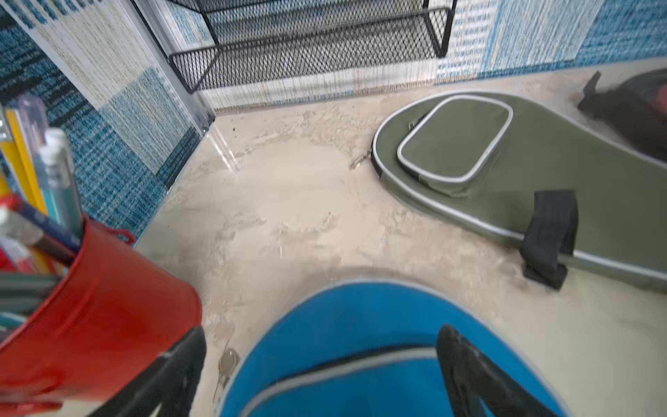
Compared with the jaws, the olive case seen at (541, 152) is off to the right.
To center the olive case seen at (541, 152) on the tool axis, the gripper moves 0.212 m right and 0.027 m up.
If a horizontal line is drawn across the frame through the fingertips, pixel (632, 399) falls below it.
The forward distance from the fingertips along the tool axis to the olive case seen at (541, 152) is 0.160 m.
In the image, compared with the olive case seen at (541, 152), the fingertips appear lower.
